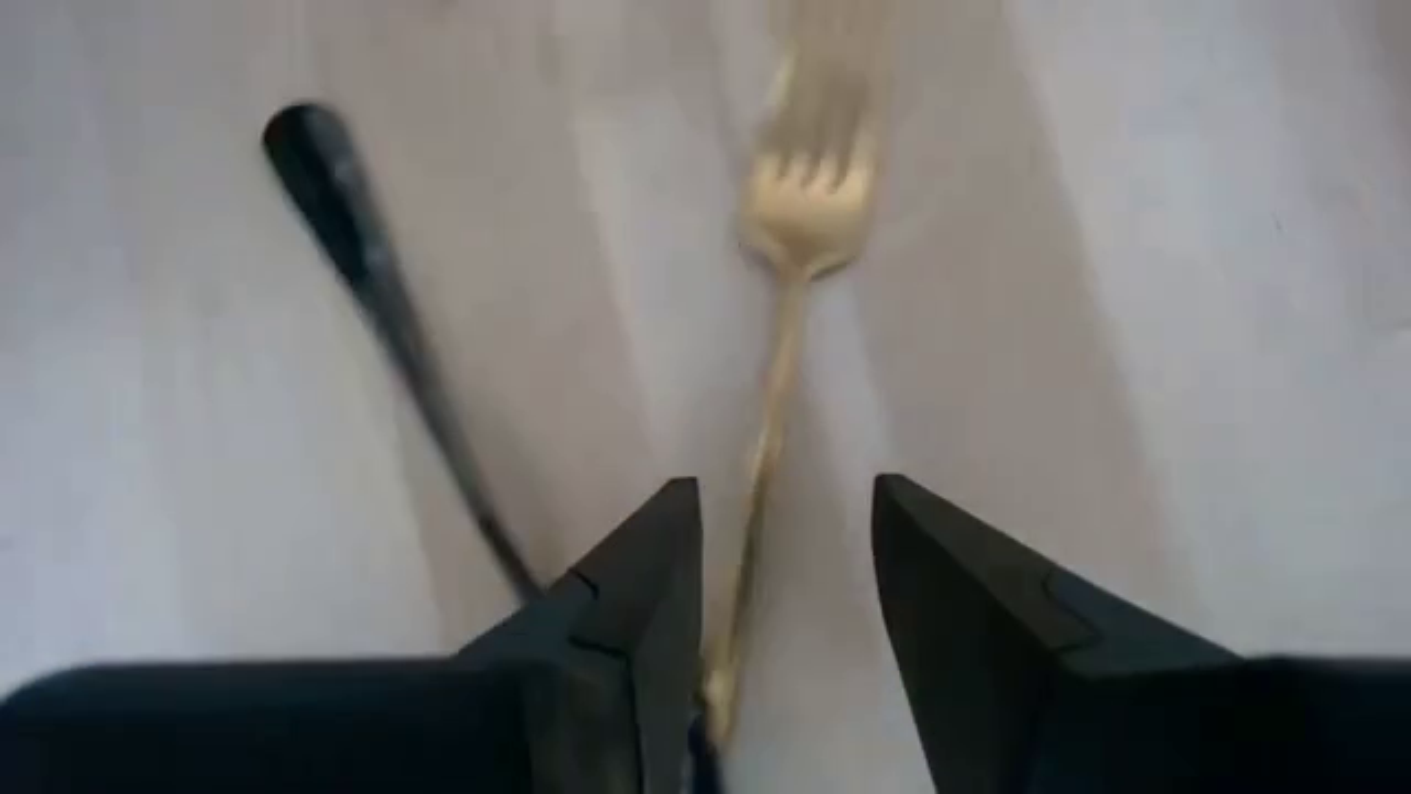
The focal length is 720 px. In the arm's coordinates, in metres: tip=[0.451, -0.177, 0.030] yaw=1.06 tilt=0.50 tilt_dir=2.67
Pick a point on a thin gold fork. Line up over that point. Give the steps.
Thin gold fork: at (777, 378)
Where the gripper would land: (766, 516)
Gap right in the picture ~ 0.002 m
Gap up in the picture ~ 0.025 m
Picture right, in the arm's axes = (cos(yaw), sin(yaw)) = (cos(1.06), sin(1.06)) = (0.489, 0.872)
Picture up, in the arm's axes = (-sin(yaw), cos(yaw)) = (-0.872, 0.489)
Move = gap right * picture right + gap up * picture up = 0.002 * (0.489, 0.872) + 0.025 * (-0.872, 0.489) = (-0.021, 0.014) m
New position = tip + move = (0.451, -0.177) + (-0.021, 0.014) = (0.430, -0.163) m
Distance to move = sqrt((-0.021)**2 + 0.014**2) = 0.025 m
Lined up before the move (within 0.02 m)? 0.025 >= 0.02, so no
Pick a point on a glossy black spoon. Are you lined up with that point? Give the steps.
Glossy black spoon: at (389, 331)
Where the gripper would land: (766, 516)
Gap right in the picture ~ -0.072 m
Gap up in the picture ~ 0.034 m
Picture right, in the arm's axes = (cos(yaw), sin(yaw)) = (cos(1.06), sin(1.06)) = (0.489, 0.872)
Picture up, in the arm's axes = (-sin(yaw), cos(yaw)) = (-0.872, 0.489)
Move = gap right * picture right + gap up * picture up = -0.072 * (0.489, 0.872) + 0.034 * (-0.872, 0.489) = (-0.065, -0.046) m
New position = tip + move = (0.451, -0.177) + (-0.065, -0.046) = (0.386, -0.223) m
Distance to move = sqrt((-0.065)**2 + (-0.046)**2) = 0.080 m
Lined up (within 0.02 m)? 0.080 >= 0.02, so no
